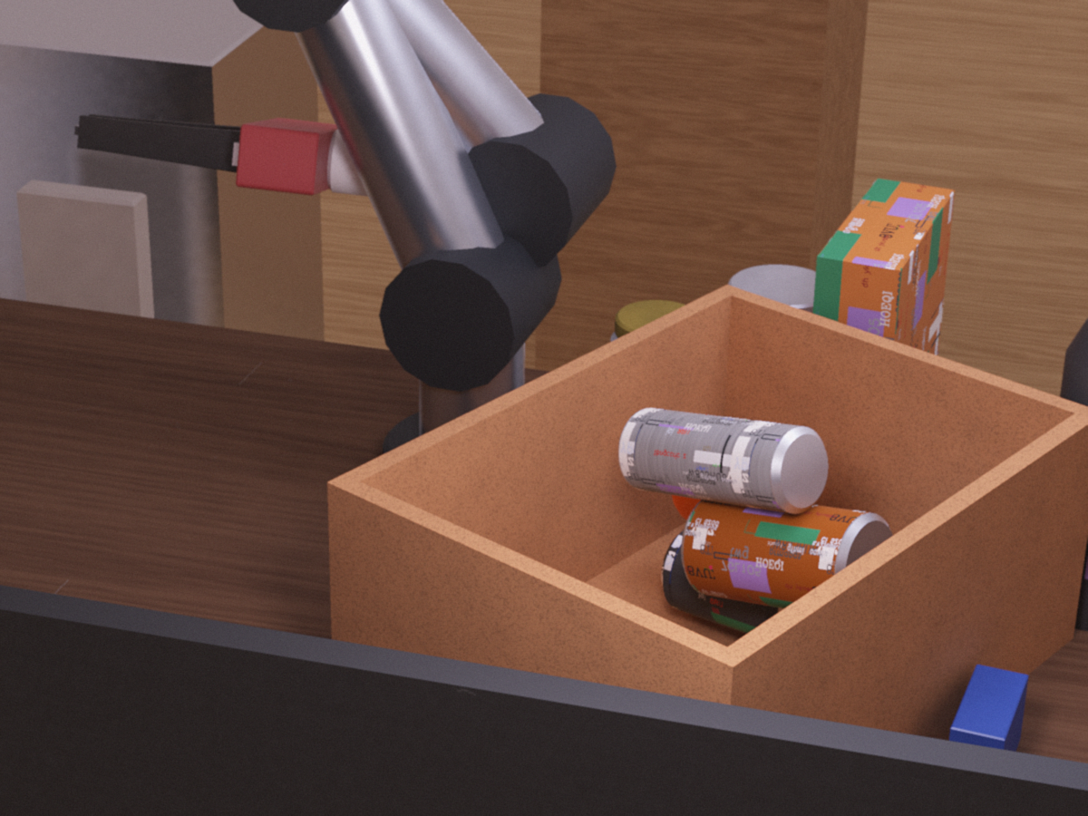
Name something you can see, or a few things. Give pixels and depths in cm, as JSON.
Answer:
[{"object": "can", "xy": [723, 460], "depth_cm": 141.4}]

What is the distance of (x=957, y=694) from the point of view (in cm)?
145.0

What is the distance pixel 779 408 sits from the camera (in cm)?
165.2

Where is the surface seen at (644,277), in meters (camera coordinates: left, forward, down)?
(-0.156, 3.632, -0.203)

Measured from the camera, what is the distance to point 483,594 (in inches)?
52.36

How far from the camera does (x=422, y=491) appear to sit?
4.731 ft

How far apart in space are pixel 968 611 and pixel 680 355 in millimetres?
302

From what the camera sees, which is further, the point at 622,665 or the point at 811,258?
the point at 811,258

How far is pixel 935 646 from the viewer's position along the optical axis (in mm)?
1402

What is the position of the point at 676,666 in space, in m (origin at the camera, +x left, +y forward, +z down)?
(-0.071, 1.245, 0.138)

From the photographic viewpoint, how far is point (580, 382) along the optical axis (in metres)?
1.536

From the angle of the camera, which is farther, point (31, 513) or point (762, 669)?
point (31, 513)

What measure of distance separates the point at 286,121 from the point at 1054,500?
645 mm

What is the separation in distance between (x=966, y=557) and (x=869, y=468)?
227 mm

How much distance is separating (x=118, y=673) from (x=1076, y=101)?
171.75 inches

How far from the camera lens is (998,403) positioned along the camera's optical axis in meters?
1.526

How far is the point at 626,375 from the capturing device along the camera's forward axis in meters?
1.576
